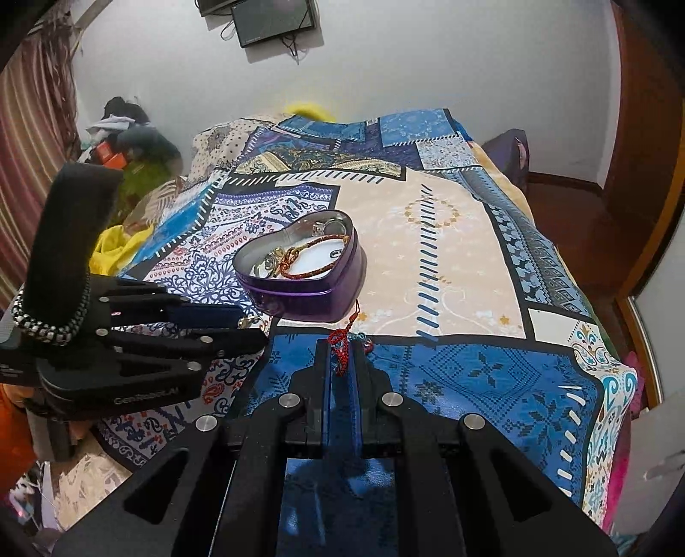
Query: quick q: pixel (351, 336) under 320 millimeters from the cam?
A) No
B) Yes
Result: B
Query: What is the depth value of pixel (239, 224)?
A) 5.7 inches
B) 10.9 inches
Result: B
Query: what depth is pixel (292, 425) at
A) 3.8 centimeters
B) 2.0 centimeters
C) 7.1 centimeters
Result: C
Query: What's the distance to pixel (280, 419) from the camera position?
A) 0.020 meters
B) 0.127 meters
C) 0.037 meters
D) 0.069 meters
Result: D
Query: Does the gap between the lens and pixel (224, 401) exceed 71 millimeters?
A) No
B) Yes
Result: B
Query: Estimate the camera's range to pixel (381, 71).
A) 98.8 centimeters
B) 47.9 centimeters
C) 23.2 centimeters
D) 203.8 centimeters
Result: A
